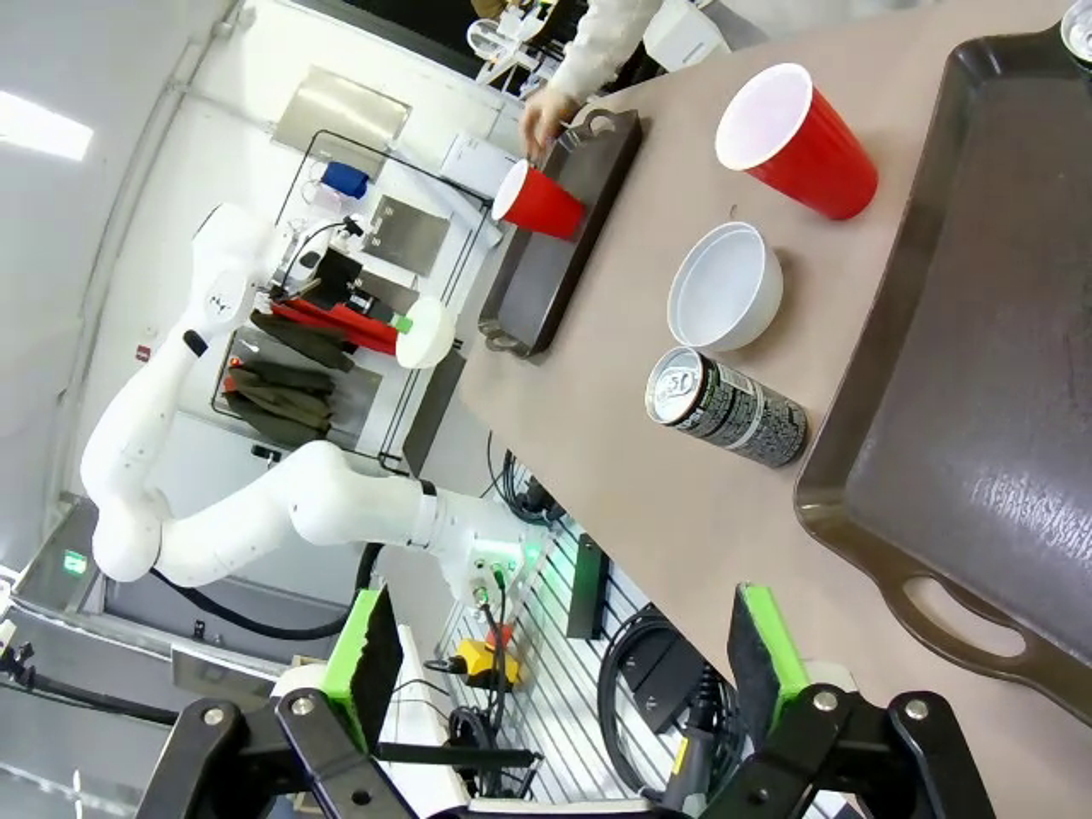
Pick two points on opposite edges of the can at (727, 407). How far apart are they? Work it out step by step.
Actual size ≈ 4.9 cm
Edges: (710, 443), (744, 375)
Size in pixels = √((744 - 710)² + (443 - 375)²) = 76 px
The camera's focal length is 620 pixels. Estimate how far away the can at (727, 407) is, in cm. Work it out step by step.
Distance from the camera = focal length × actual size / size in pixels = 620 × 4.9 / 76 = 40.0 cm
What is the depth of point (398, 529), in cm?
92.5
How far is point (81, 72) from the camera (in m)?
2.258
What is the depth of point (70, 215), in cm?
281.1
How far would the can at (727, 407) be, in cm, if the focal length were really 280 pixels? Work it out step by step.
Distance from the camera = focal length × actual size / size in pixels = 280 × 4.9 / 76 = 18.1 cm
